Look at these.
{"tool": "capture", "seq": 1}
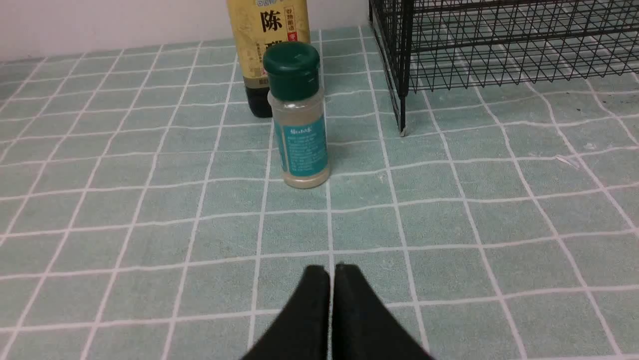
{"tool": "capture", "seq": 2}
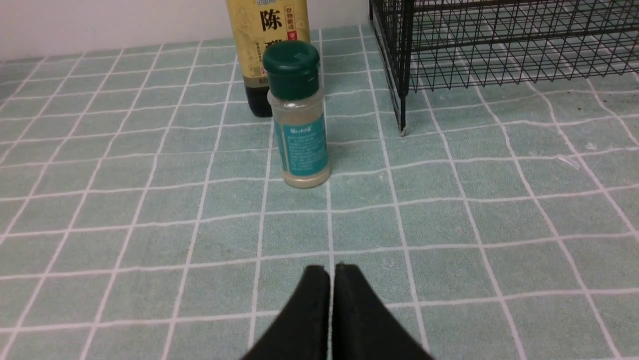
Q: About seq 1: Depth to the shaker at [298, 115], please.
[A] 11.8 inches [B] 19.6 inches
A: [A] 11.8 inches
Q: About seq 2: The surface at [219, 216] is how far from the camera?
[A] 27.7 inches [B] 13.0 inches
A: [B] 13.0 inches
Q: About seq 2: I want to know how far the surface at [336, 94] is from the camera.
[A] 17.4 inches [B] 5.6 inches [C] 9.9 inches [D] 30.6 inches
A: [A] 17.4 inches
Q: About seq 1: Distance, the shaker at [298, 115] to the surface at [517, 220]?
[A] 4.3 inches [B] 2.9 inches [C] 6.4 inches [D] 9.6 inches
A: [C] 6.4 inches
